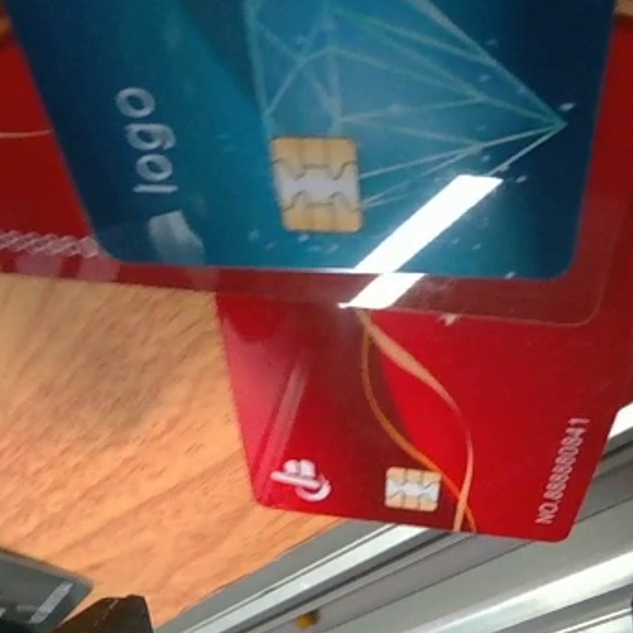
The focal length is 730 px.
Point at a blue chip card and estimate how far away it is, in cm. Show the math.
Location: (274, 106)
Edges: (48, 109), (597, 109)
Size in the image = 597 − 48 = 549 px
Actual size ≈ 5.5 cm
Depth = focal length × actual size ÷ size in the image = 730 × 5.5 ÷ 549 = 7.3 cm
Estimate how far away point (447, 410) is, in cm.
10.3
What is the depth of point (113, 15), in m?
0.065
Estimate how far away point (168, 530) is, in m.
0.138
